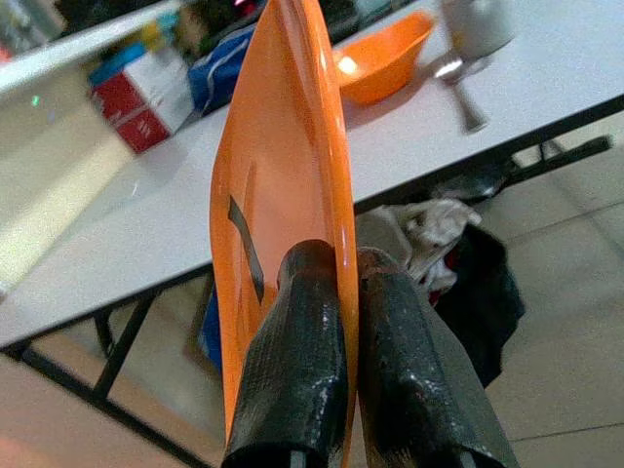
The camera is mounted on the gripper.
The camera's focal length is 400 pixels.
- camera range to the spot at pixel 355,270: 7.2 centimetres.
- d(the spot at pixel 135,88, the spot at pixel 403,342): 114.9 centimetres.
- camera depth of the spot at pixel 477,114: 34.9 centimetres.
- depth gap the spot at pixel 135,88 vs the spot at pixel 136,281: 56.6 centimetres.
